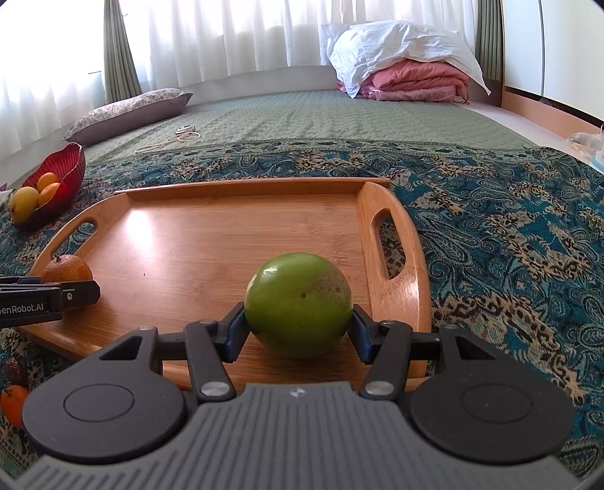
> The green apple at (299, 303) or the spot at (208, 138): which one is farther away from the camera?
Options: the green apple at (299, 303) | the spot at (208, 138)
the spot at (208, 138)
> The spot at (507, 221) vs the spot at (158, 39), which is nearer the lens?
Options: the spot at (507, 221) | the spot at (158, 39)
the spot at (507, 221)
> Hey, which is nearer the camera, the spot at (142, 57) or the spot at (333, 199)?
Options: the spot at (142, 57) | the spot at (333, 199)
the spot at (333, 199)
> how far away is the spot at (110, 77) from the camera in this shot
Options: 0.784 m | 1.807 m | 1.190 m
1.190 m
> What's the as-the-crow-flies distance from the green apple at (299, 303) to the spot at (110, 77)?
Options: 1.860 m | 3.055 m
1.860 m
